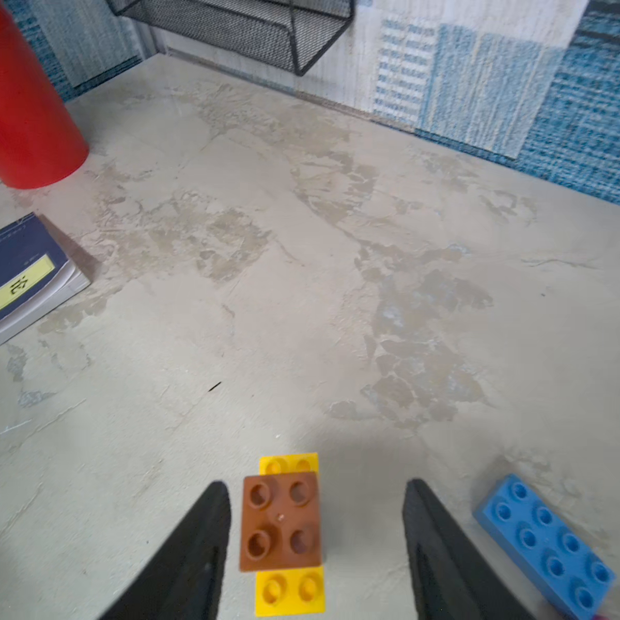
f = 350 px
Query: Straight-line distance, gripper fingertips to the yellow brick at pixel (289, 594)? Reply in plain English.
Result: Distance is 8.5 cm.
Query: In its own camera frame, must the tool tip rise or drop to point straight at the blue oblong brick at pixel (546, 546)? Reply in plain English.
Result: Go down to aim at the blue oblong brick at pixel (546, 546).
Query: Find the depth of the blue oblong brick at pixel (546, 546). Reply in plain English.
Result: Approximately 19.8 cm.
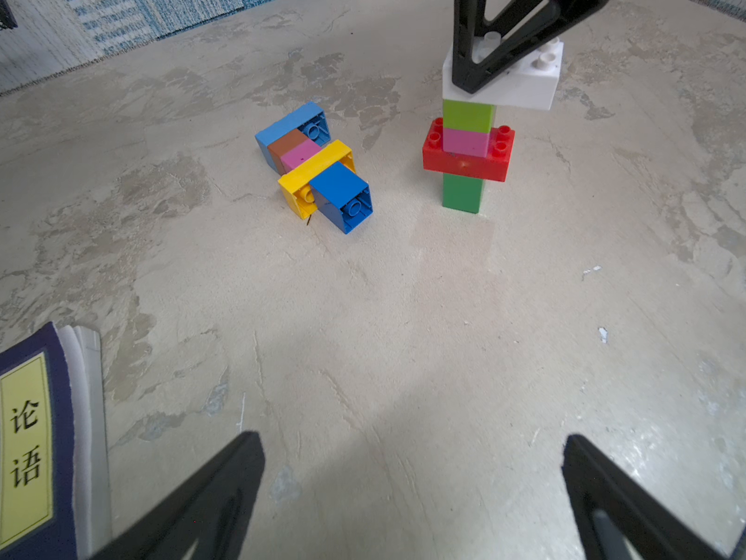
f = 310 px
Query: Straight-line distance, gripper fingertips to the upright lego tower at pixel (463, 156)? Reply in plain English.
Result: Distance is 18.3 cm.
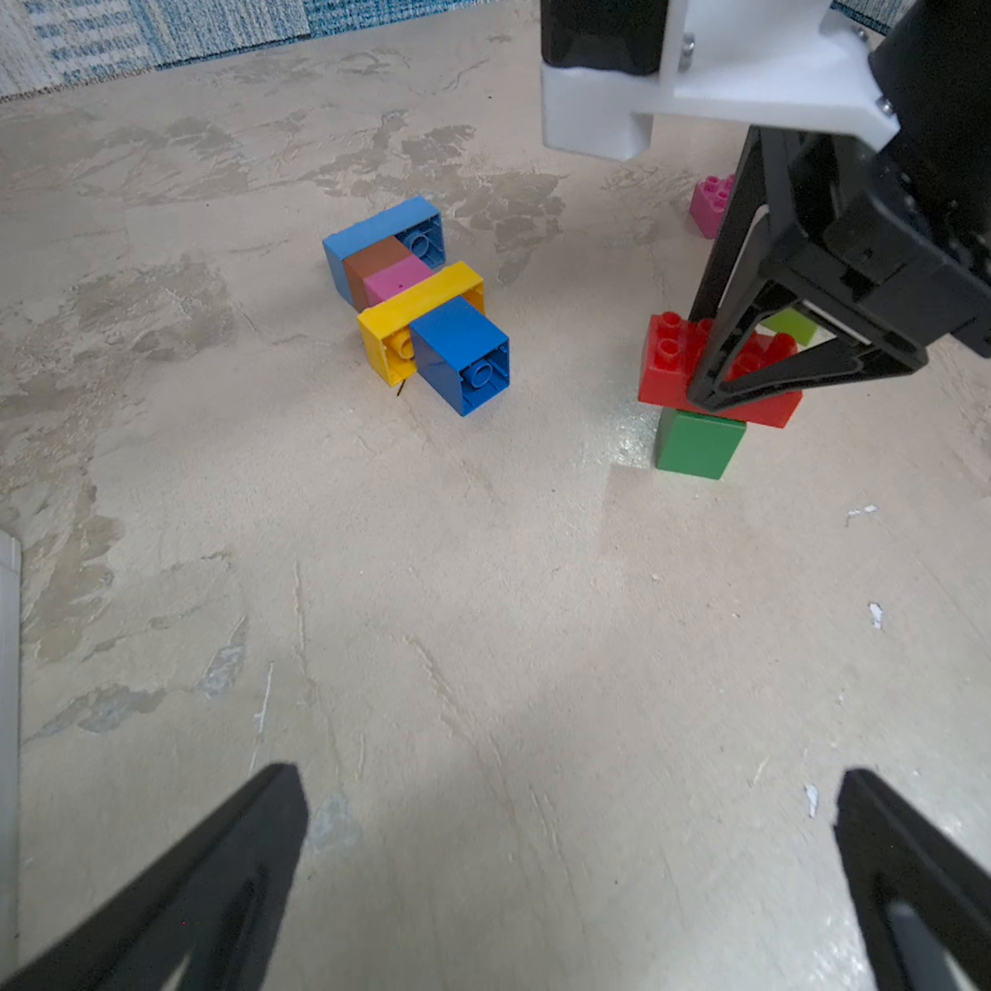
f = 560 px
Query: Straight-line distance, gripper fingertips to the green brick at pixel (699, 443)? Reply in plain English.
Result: Distance is 17.3 cm.
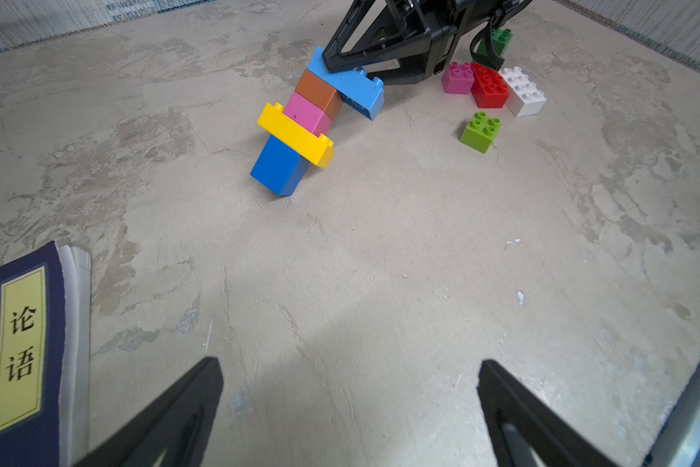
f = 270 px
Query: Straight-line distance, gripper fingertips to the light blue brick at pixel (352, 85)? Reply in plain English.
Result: Distance is 19.9 cm.
